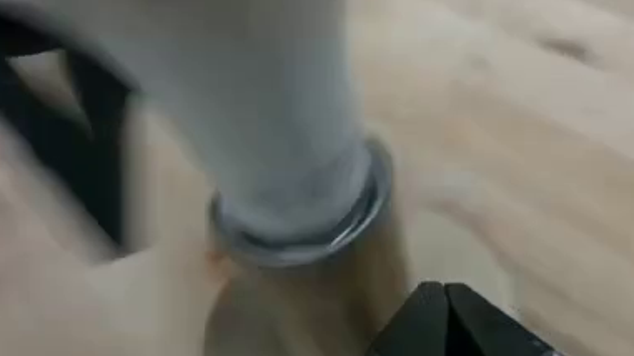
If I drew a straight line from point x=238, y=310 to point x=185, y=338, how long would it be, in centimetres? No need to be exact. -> 2
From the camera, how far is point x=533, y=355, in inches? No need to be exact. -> 3
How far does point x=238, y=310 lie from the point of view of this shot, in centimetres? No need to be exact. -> 19
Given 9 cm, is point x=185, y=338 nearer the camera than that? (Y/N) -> N.
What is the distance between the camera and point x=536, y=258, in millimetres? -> 175
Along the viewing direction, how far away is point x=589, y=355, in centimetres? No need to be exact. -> 15
